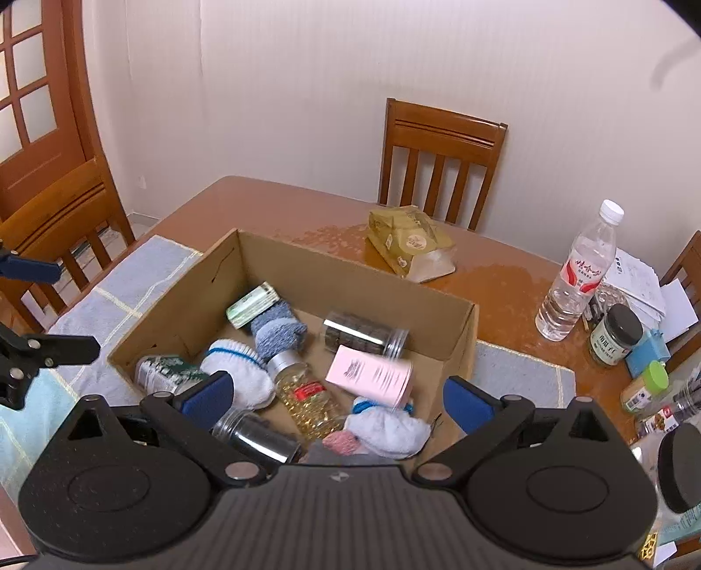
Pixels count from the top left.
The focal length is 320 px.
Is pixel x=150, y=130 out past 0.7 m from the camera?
yes
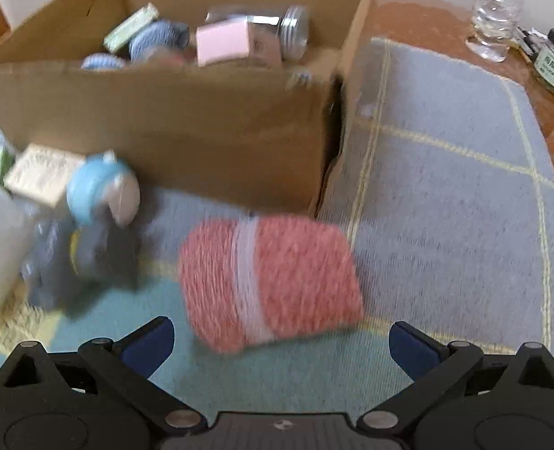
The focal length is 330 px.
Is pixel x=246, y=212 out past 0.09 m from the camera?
yes
